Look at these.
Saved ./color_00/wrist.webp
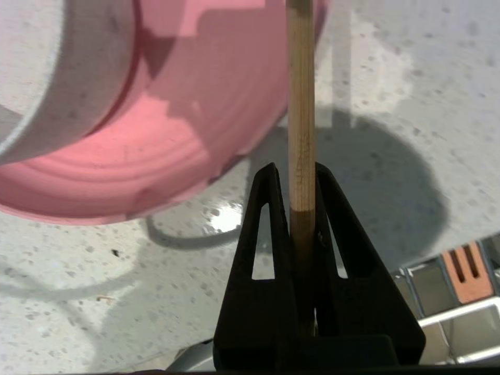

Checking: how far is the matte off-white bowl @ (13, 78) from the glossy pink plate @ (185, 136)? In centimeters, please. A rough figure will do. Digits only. 9
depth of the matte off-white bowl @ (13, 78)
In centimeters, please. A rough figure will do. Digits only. 16
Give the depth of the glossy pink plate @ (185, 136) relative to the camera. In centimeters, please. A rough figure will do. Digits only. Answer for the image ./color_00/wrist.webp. 15
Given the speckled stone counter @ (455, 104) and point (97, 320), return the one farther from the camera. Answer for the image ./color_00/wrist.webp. point (97, 320)
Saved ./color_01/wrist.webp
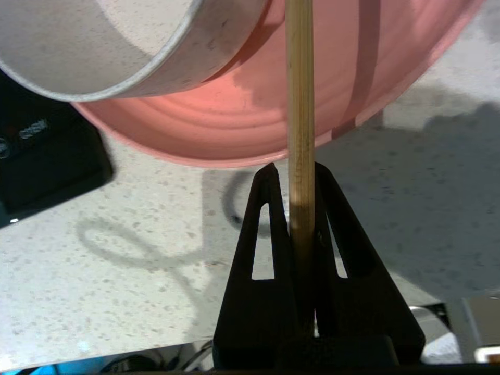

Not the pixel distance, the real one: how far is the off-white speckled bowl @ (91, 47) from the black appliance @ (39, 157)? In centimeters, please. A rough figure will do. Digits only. 8
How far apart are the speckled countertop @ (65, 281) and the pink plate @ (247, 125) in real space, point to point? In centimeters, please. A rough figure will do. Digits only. 16
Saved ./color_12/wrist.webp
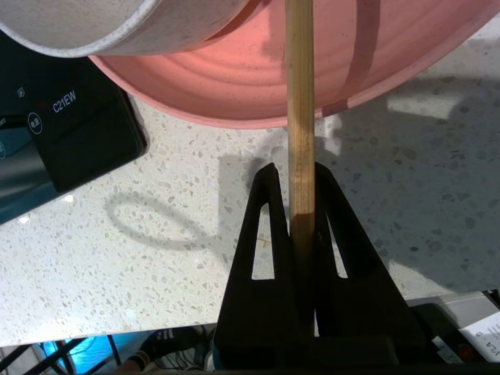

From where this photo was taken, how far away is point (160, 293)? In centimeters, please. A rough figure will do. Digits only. 20
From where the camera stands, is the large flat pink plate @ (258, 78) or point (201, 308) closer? large flat pink plate @ (258, 78)
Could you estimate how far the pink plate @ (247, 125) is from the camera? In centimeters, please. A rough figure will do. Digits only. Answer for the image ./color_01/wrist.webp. 14
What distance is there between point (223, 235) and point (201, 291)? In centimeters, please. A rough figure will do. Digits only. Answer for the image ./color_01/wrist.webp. 4
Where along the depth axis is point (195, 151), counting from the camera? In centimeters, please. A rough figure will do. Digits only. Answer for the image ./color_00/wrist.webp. 14
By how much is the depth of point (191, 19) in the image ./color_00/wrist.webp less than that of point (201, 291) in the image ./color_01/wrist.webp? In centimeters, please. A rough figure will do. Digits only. 4
